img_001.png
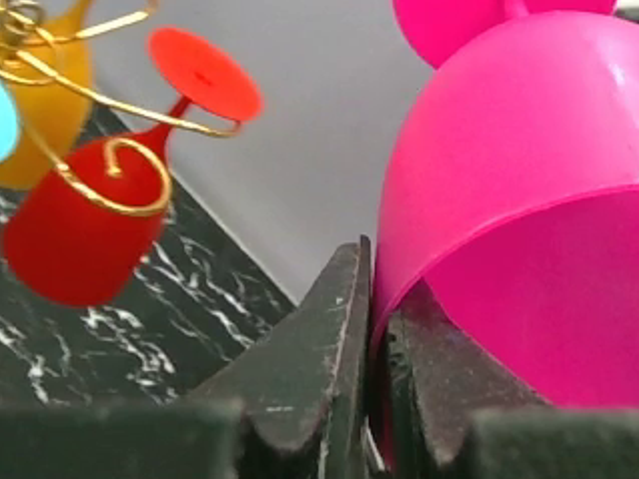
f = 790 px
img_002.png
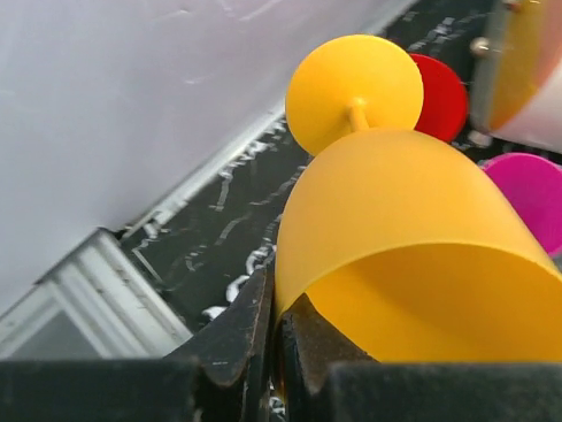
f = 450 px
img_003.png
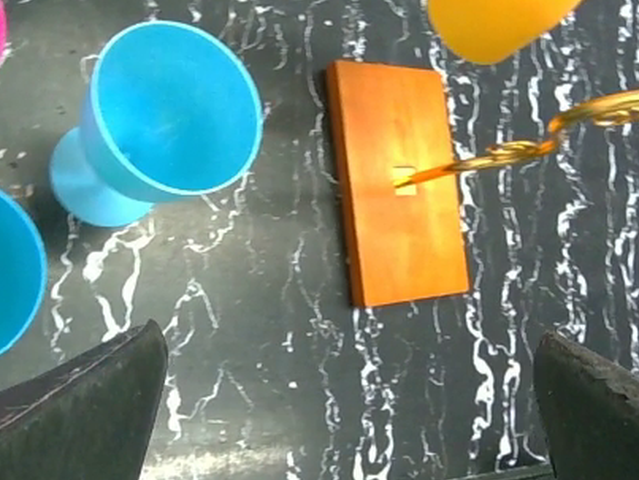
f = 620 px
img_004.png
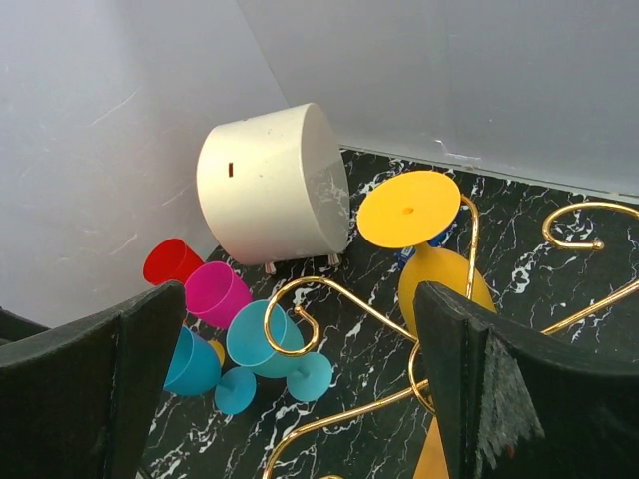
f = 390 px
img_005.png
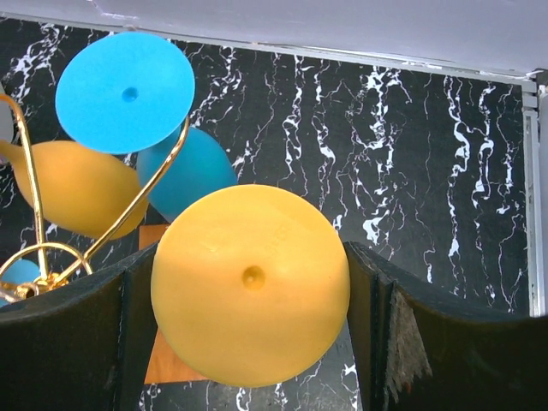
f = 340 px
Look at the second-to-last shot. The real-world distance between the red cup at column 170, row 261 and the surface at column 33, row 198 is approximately 22.0 cm.
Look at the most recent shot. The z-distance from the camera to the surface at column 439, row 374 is 6.6 cm.
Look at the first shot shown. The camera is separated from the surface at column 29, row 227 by 48.1 cm.
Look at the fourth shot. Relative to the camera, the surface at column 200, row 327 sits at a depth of 72.3 cm.
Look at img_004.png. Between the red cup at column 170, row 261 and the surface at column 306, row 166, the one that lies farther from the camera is the red cup at column 170, row 261.
